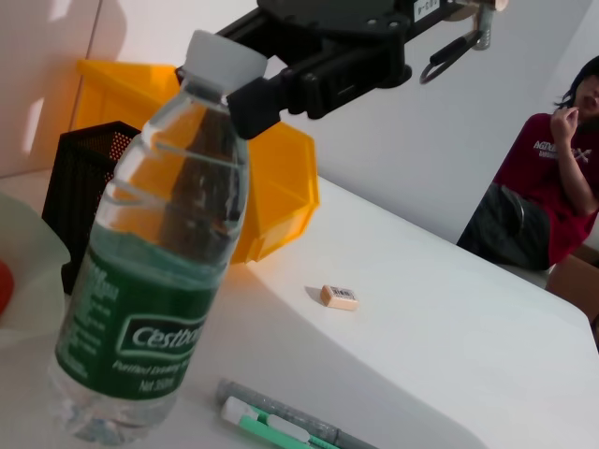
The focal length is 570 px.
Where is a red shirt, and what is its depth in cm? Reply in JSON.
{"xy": [529, 172], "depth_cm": 211.0}
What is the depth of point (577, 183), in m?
1.962
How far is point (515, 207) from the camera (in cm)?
190.6
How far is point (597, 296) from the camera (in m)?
2.484
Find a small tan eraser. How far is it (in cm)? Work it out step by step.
Pixel: (338, 298)
Endpoints: (321, 295), (357, 301)
Size in pixels = √((357 - 321)² + (301 - 295)²) = 36 px
Real size ≈ 3.4 cm
Depth = focal length · real size / size in pixels = 570 · 3.4 / 36 = 53.8 cm
